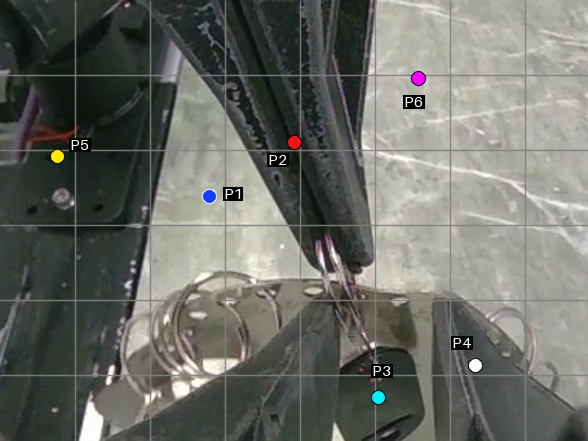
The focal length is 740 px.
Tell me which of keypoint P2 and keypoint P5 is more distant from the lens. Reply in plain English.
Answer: Between keypoint P2 and keypoint P5, the one lying at greater depth is keypoint P5.
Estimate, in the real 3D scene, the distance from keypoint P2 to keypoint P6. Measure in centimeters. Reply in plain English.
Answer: As the crow flies, keypoint P2 to keypoint P6 is 36.7 centimeters.
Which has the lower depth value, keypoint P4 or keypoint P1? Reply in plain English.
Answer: Of keypoint P1 and keypoint P4, the one nearer the lens is keypoint P4.
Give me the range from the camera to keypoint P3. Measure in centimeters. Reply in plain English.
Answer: Along the camera's viewing axis, keypoint P3 is 15.3 centimeters out.
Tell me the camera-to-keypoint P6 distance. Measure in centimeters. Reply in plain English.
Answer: Relative to the camera, keypoint P6 sits at a depth of 48.6 centimeters.
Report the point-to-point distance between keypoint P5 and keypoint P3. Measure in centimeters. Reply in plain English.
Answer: In the real scene, keypoint P5 and keypoint P3 are separated by 38.0 centimeters, point to point.
